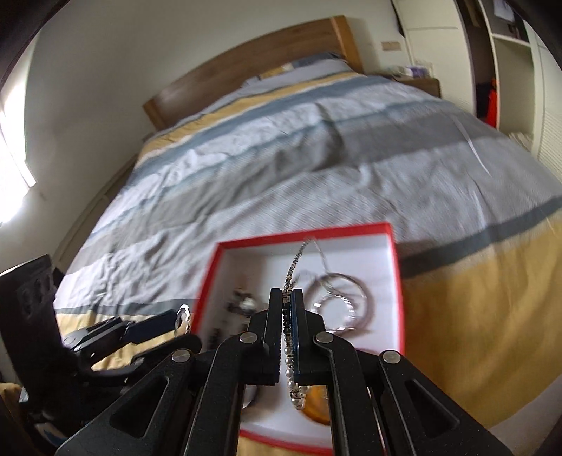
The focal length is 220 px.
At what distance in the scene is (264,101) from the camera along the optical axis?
106.4 centimetres

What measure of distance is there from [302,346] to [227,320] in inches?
7.05

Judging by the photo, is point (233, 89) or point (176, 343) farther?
point (233, 89)

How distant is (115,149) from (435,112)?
7.946 feet

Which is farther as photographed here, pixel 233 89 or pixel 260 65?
pixel 233 89

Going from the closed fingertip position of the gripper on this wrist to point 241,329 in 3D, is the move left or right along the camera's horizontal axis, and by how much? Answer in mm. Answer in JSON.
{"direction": "left", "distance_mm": 49}

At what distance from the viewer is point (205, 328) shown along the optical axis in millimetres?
222

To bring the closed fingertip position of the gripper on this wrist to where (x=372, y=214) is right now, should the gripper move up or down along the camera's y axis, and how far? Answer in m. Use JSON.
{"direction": "up", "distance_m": 0.066}

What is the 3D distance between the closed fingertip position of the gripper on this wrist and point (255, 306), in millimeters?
113

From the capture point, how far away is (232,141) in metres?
0.69

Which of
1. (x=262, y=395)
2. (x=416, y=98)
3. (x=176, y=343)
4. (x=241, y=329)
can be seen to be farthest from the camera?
(x=416, y=98)

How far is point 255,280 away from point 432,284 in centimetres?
19.5

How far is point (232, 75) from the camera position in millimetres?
1304

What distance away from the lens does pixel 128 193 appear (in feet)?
3.03

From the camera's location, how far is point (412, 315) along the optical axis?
0.16 m

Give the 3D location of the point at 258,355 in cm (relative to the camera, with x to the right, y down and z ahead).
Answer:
(-1.0, 4.4, 7.3)

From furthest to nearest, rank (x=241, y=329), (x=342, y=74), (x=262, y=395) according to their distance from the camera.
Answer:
(x=342, y=74) → (x=241, y=329) → (x=262, y=395)

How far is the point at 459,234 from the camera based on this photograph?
18.0 cm

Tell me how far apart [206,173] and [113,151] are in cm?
186.3

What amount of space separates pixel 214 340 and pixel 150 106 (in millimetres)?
2126

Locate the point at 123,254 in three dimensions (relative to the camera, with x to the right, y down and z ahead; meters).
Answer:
(-0.425, 0.040, 0.450)

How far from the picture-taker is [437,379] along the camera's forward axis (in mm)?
115

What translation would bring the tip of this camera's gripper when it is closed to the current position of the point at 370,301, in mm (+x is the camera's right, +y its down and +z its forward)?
(78, 22, 60)

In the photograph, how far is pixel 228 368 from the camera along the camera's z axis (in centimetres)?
6.0

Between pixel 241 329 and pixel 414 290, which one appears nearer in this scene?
pixel 414 290

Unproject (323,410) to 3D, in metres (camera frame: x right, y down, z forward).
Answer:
(0.031, 0.145, 0.139)

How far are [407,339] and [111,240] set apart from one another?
0.81 meters
